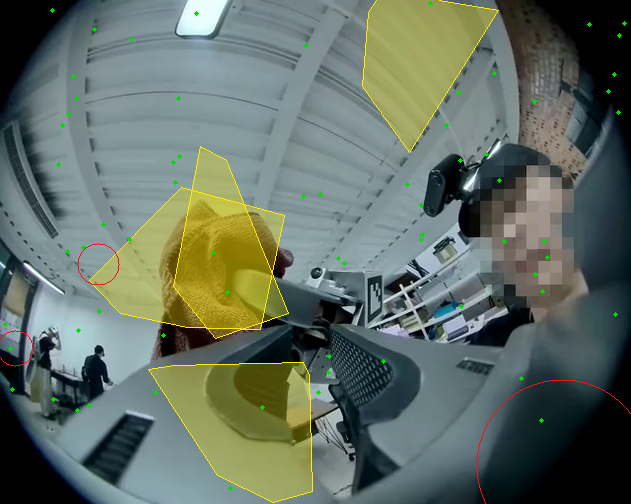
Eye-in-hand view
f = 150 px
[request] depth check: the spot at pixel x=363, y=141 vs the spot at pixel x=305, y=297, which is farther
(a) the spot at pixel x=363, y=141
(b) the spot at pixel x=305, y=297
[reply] a
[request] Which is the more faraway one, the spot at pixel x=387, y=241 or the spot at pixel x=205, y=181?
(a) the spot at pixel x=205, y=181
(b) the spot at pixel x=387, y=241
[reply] b
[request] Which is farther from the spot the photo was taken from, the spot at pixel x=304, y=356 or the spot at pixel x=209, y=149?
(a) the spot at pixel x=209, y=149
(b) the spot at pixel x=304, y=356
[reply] a
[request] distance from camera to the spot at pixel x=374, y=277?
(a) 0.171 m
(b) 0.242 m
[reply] a
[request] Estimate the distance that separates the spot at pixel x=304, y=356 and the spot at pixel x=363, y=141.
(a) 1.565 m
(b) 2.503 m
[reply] a
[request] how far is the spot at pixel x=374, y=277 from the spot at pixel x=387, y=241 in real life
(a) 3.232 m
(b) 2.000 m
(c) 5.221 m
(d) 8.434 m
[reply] a
